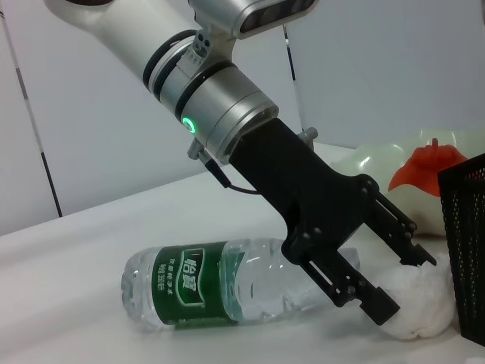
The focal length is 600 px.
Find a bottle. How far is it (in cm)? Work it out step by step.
Pixel: (233, 281)
Opposite edges: (221, 242), (228, 322)
Size in pixels = √((228 − 221)² + (322 − 242)²) = 80 px
Real size ≈ 5.7 cm
Distance from the camera = focal length × real size / size in pixels = 600 × 5.7 / 80 = 42.8 cm
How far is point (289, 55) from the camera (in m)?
0.987
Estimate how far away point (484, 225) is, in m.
0.339
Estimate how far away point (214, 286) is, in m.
0.428
